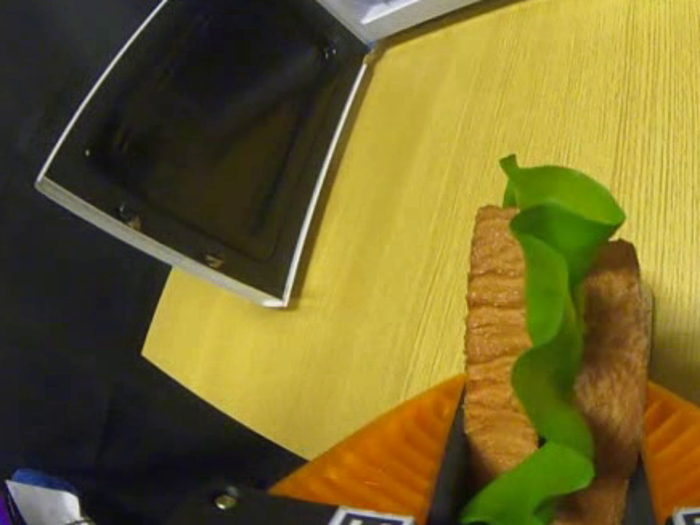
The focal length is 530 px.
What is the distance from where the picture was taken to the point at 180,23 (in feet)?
1.27

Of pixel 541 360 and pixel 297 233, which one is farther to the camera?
pixel 297 233

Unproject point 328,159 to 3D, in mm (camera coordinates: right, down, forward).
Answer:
(-23, -110, 492)

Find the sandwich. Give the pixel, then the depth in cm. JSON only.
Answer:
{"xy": [557, 349], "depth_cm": 10.5}

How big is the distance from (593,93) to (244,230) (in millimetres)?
299

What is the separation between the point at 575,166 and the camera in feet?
0.94

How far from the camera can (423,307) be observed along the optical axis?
0.34 m

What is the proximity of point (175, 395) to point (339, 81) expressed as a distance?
906 mm

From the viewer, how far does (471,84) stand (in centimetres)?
40.1

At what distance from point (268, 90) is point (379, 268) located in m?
0.22

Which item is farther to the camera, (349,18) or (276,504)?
(349,18)

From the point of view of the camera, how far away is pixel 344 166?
19.31 inches

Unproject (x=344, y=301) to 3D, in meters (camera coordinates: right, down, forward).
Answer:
(-0.005, 0.034, 0.405)

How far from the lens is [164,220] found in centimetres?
37.8

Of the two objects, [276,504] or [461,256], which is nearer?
[276,504]

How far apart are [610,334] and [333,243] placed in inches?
13.68

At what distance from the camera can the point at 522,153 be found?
0.33 m

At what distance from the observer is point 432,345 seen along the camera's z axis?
322mm
